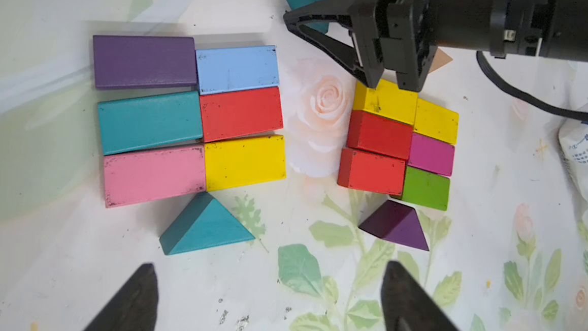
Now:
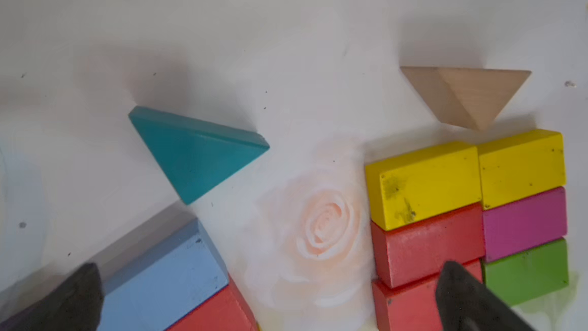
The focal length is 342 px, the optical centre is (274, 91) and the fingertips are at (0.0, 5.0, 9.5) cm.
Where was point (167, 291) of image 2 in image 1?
[248, 68]
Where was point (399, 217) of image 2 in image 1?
[372, 106]
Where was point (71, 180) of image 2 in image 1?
out of view
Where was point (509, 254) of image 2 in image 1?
[420, 167]
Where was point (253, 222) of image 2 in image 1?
[293, 70]
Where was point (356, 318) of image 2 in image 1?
[327, 168]
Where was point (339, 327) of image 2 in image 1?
[317, 168]
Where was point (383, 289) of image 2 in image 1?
[351, 148]
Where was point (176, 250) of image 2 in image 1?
[259, 48]
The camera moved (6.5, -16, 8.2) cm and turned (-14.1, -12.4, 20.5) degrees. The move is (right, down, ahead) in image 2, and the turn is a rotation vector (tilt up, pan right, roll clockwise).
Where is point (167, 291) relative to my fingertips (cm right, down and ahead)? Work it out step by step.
In image 1: (248, 68)
Lens distortion: small
With the camera's turn undone = (248, 68) rotated by (14.1, 12.4, -20.5) degrees = (299, -21)
Shift in y = -21 - 291 = -312 px
Pixels from centre = -21 - 91 = -112 px
Depth = (focal length * move down - pixels from centre * move ahead) / shift = (342 * (-16) - (-112) * 8.2) / (-312) = (-5472 - (-918.4)) / (-312) = -4553.6 / (-312) = 14.6 cm
Right of the camera ~ -4.5 cm
Down from the camera ~ 8.0 cm
Offset = (right, down, depth) - fingertips = (-4.5, 8.0, 14.6) - (0.0, 5.0, 9.5) = (-4.5, 3.0, 5.1) cm
Would the fingertips close on that exact spot? no
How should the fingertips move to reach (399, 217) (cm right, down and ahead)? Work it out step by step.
In image 1: (372, 106)
Lens distortion: small
With the camera's turn undone = (372, 106) rotated by (14.1, 12.4, -20.5) degrees = (445, -35)
Shift in y = -35 - 217 = -252 px
Pixels from centre = -35 - 91 = -126 px
Depth = (focal length * move down - pixels from centre * move ahead) / shift = (342 * (-16) - (-126) * 8.2) / (-252) = (-5472 - (-1033.2)) / (-252) = -4438.8 / (-252) = 17.6 cm
Right of the camera ~ 6.5 cm
Down from the camera ~ 6.1 cm
Offset = (right, down, depth) - fingertips = (6.5, 6.1, 17.6) - (0.0, 5.0, 9.5) = (6.5, 1.1, 8.1) cm
Would the fingertips close on that exact spot? no
